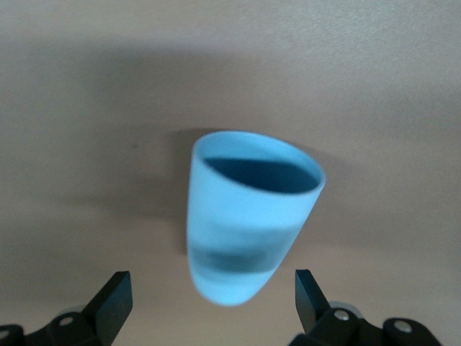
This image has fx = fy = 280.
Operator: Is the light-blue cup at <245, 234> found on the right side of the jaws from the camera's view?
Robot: Yes.
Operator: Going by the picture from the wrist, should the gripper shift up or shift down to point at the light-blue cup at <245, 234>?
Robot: Up.
